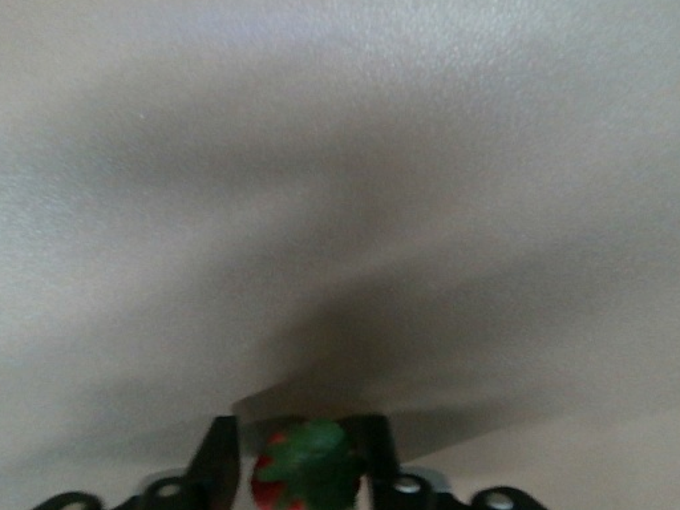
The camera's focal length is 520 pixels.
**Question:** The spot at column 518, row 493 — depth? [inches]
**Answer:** 4.3

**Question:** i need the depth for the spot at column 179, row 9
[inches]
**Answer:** 4.8

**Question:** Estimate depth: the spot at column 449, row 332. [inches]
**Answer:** 5.7

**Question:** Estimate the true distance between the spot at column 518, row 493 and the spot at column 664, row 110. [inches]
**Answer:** 3.8

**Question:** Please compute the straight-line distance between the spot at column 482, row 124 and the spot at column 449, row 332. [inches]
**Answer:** 2.3

